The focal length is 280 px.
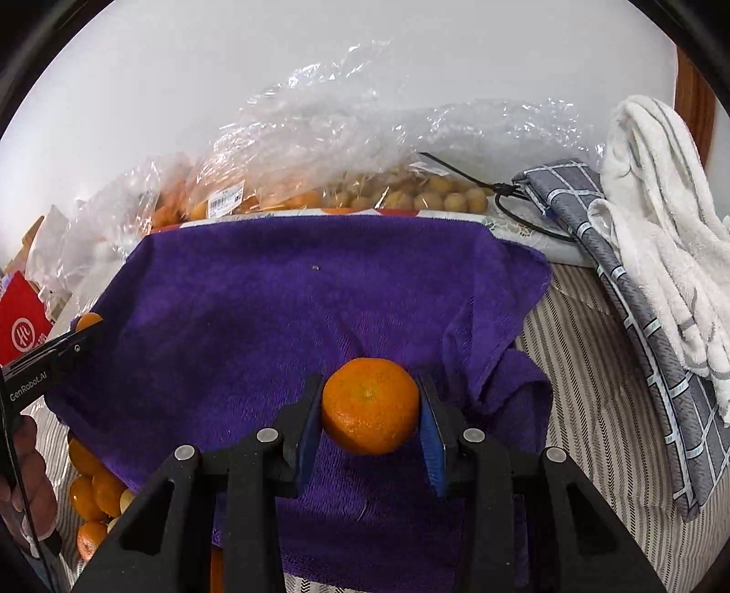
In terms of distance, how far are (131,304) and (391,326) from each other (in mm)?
247

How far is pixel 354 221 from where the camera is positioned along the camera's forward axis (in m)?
0.196

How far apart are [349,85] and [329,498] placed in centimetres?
31.6

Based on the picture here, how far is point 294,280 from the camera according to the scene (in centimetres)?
20.1

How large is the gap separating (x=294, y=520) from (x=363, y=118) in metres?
0.308

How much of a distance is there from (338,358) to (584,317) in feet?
0.583

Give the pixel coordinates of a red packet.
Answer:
(23,329)

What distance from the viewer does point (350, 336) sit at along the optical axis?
0.163 meters

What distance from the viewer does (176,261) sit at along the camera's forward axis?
8.86 inches

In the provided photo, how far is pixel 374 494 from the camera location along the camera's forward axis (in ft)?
0.346

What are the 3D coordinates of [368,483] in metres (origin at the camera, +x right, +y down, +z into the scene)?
(0.000, 0.078, 0.109)

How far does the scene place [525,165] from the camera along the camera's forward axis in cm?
21.1

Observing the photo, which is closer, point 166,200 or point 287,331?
point 287,331

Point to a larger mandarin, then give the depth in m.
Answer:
[371, 405], 0.093 m

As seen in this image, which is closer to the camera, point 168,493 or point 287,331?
point 168,493

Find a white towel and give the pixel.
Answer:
[666, 215]

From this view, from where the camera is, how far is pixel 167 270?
22.3 centimetres

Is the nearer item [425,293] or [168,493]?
[168,493]

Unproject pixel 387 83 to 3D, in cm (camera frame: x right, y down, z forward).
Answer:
(1.6, -20.7, 19.5)

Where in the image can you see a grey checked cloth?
(636, 295)

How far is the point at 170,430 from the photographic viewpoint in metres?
0.127
